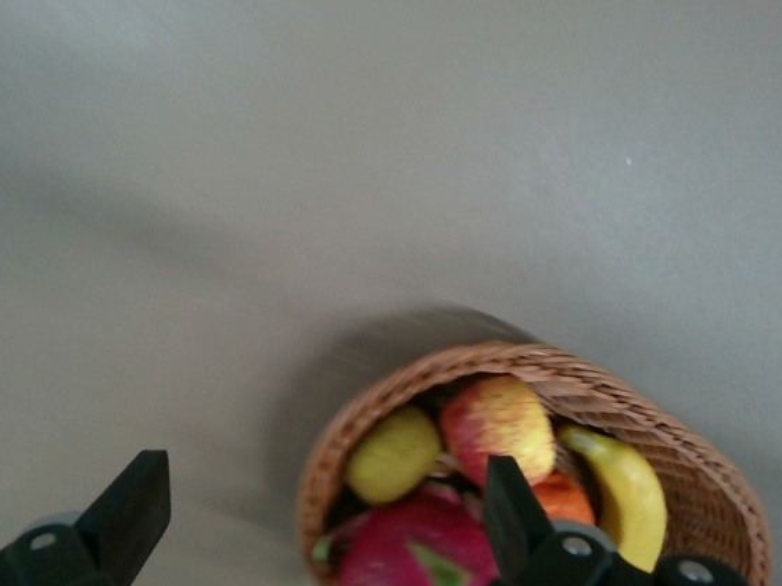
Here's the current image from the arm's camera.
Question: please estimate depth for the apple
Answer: About 30 cm.

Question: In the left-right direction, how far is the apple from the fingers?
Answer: 9 cm to the right.

